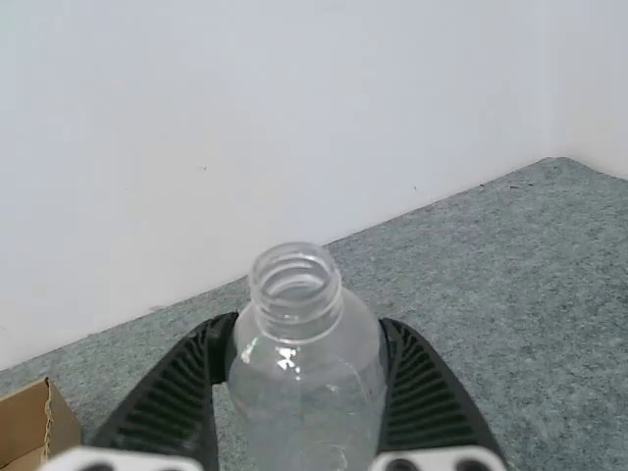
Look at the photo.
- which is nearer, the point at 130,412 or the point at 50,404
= point at 130,412
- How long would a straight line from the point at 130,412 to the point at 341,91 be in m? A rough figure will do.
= 0.43
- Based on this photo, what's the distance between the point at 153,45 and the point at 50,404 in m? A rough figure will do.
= 0.30
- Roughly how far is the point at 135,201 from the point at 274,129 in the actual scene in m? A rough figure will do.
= 0.16
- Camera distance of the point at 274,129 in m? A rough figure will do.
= 0.46
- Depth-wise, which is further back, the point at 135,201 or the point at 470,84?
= point at 470,84
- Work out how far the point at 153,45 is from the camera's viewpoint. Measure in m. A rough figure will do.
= 0.40
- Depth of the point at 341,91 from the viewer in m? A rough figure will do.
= 0.47
